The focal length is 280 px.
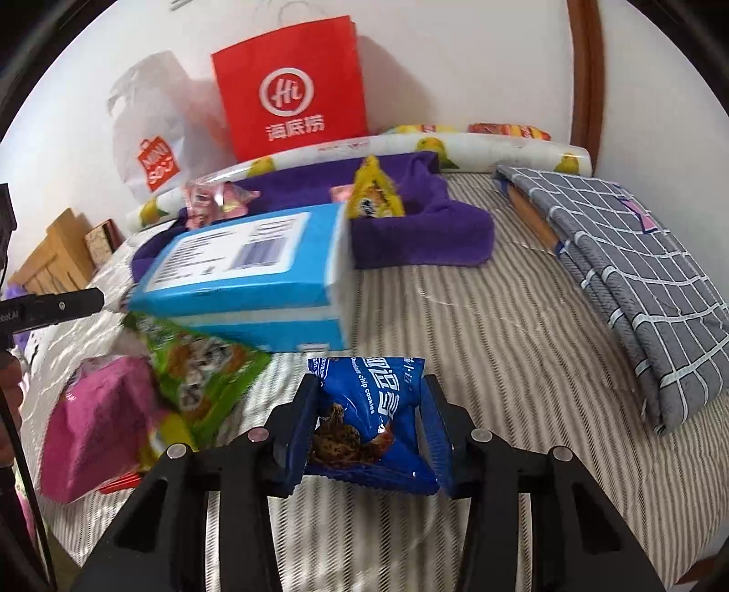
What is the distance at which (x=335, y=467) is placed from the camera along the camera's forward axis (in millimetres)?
95

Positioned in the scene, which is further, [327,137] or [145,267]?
[327,137]

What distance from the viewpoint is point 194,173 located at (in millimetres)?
380

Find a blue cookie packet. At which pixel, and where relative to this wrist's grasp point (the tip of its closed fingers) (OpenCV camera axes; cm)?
(372,419), offset (0.0, 0.6, -2.7)

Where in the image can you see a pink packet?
(96, 419)

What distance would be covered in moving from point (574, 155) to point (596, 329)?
1.206 ft

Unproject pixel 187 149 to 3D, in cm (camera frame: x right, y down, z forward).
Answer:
(-31.2, -27.4, 34.5)

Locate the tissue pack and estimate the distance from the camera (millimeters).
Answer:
(246, 283), 133 millimeters

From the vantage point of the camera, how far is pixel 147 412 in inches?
3.81

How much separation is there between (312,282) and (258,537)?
108mm

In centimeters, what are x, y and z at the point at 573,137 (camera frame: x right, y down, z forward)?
(46.1, -38.9, 41.6)

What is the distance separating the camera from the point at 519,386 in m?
0.136

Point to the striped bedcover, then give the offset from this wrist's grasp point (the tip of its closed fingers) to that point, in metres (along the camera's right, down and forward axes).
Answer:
(479, 346), offset (0.065, -0.014, 0.030)

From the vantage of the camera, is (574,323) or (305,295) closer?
(305,295)

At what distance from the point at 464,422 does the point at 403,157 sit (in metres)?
0.349

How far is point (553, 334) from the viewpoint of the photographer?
0.158m

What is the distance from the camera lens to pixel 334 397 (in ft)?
0.354

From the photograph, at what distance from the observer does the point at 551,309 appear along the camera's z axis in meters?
0.172

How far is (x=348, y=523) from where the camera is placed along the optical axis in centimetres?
9.9

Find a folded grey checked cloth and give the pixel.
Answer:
[638,273]

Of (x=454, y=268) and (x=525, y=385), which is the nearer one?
(x=525, y=385)
